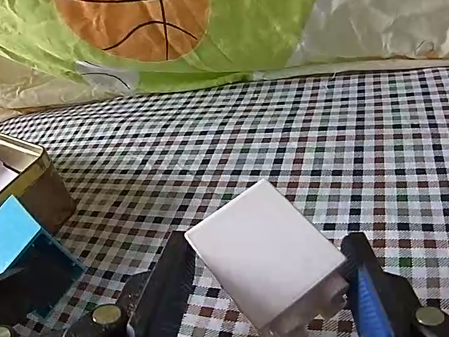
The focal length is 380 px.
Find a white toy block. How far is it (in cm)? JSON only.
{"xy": [269, 262], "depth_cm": 10.0}
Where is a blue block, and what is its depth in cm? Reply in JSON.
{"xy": [10, 233], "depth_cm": 12.3}
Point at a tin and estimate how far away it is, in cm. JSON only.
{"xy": [43, 176], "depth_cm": 23.3}
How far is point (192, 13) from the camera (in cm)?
31.2
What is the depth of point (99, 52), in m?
0.343
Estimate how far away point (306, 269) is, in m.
0.097
